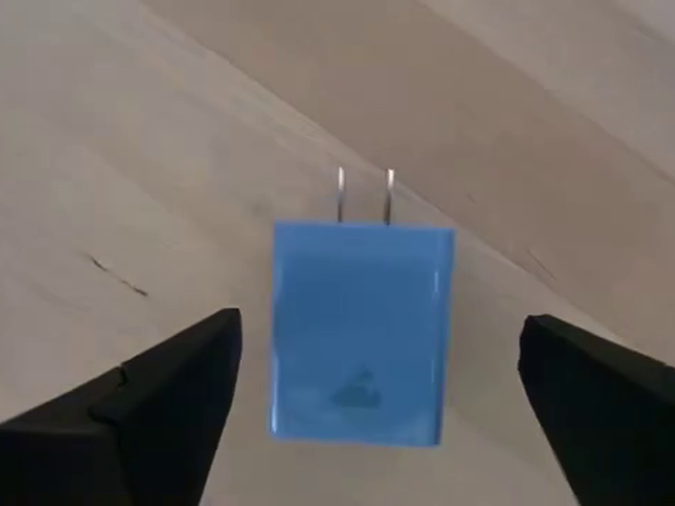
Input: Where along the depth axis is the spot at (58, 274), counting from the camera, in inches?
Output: 5.7 inches
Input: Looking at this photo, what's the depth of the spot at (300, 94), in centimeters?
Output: 14.0 centimeters
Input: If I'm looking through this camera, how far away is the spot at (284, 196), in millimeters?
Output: 141 millimeters
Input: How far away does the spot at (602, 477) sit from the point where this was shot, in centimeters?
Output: 7.7 centimeters
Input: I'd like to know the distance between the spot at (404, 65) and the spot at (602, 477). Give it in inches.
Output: 4.6 inches
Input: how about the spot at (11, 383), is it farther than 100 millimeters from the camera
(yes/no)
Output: yes
